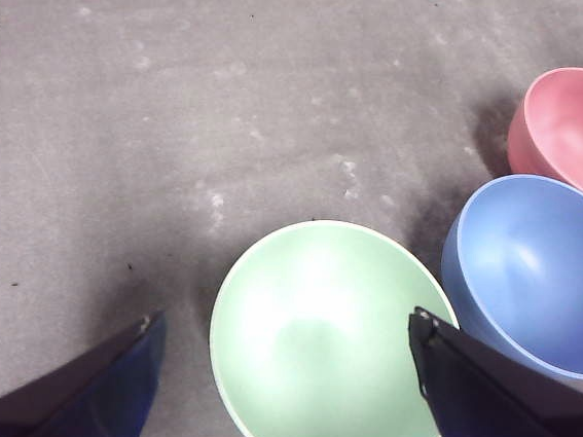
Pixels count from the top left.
| depth to pixel [51, 267] | 325 mm. |
| camera distance pixel [483, 79] minus pixel [95, 186] | 160 mm. |
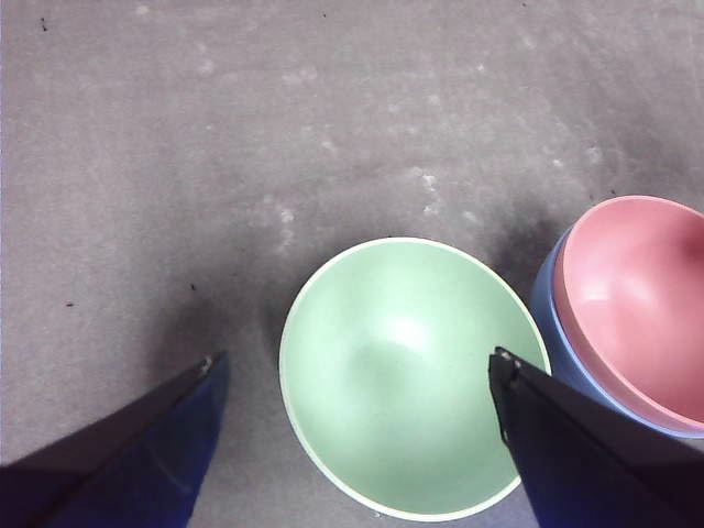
| depth to pixel [1, 372] | 292 mm. |
| camera distance pixel [155, 63] minus pixel [387, 333] | 77 mm. |
